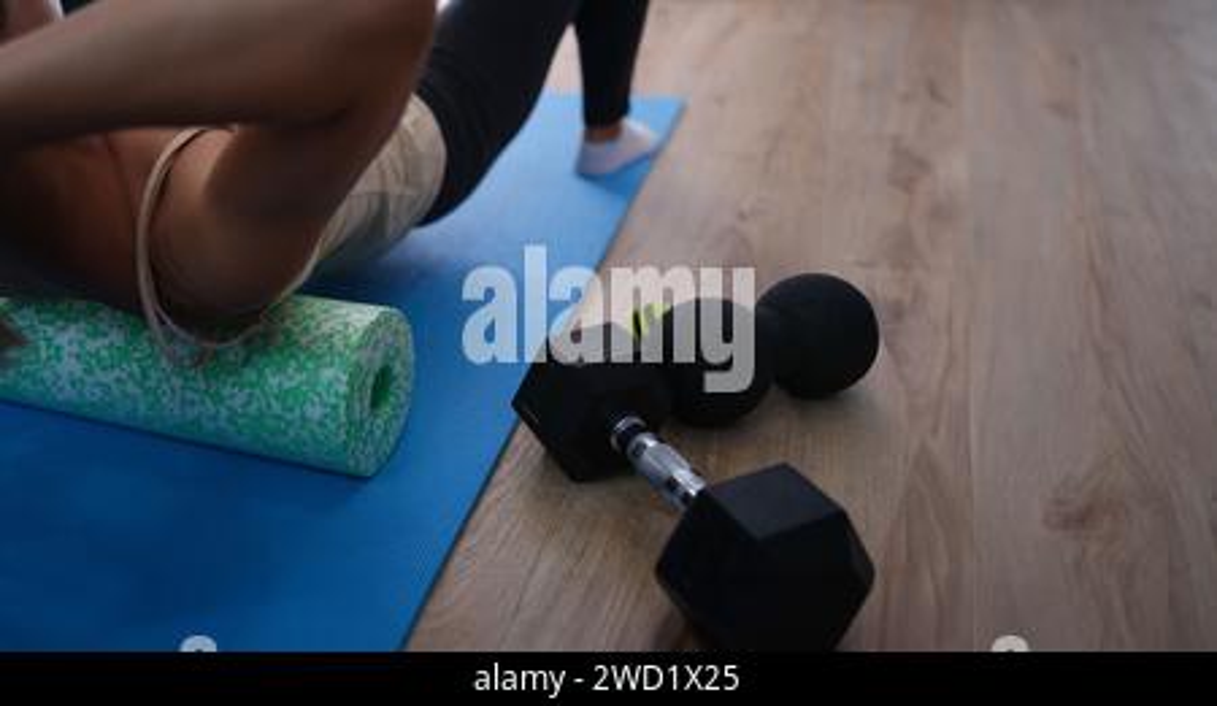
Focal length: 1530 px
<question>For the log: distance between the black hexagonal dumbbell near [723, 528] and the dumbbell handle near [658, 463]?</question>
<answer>Approx. 0.4 ft</answer>
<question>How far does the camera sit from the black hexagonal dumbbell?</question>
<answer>Approx. 3.1 ft</answer>
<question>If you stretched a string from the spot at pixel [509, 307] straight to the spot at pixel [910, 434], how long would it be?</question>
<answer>Approx. 1.2 ft</answer>
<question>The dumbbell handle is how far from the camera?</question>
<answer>Approx. 3.5 ft</answer>
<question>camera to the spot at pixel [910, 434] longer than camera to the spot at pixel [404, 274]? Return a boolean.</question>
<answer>False</answer>
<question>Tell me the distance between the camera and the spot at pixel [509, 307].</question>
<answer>Approx. 4.4 ft</answer>
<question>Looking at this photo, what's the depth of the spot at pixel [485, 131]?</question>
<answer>Approx. 4.3 ft</answer>
